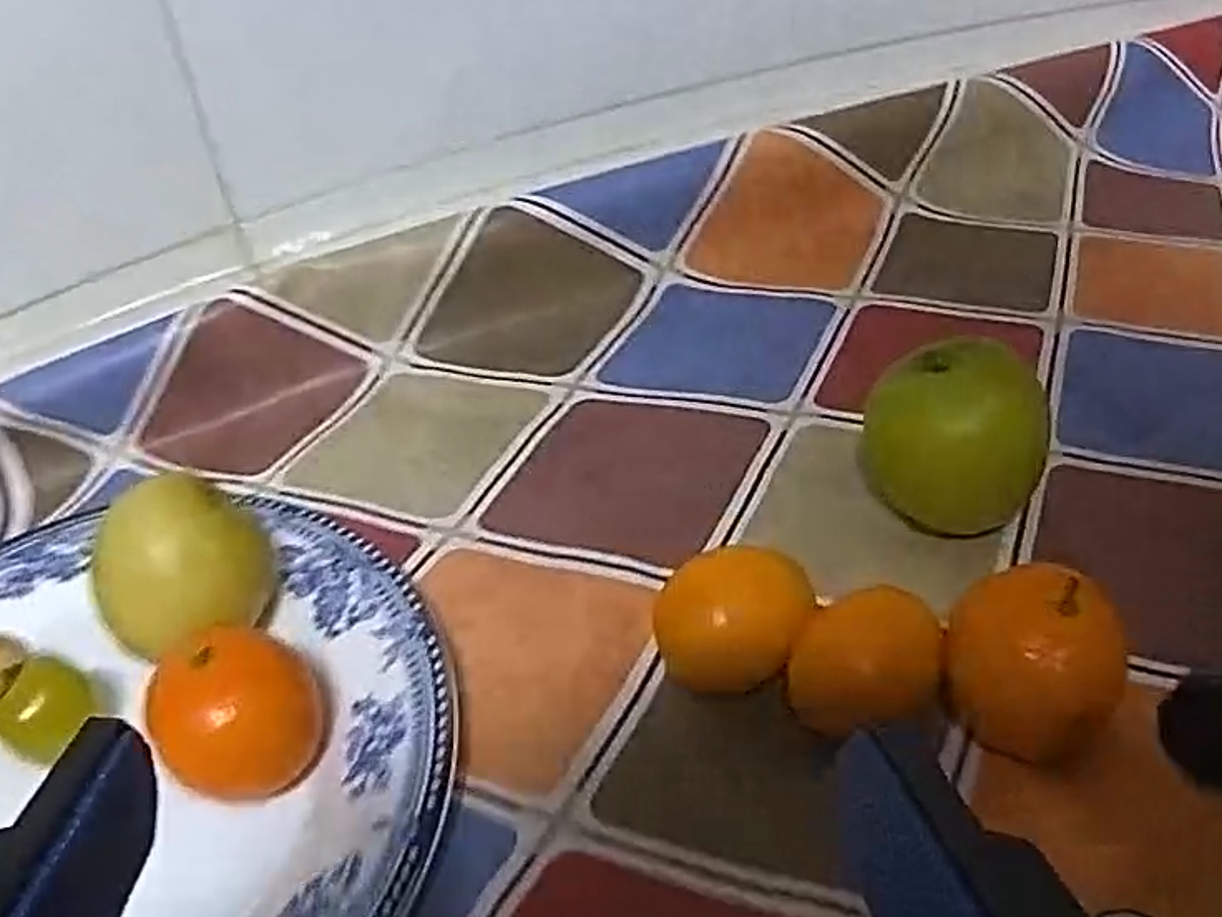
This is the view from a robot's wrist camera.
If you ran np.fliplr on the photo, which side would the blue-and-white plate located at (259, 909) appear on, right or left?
right
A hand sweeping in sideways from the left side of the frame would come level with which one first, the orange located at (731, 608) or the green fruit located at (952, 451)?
the orange
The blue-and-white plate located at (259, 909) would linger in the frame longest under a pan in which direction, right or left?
left
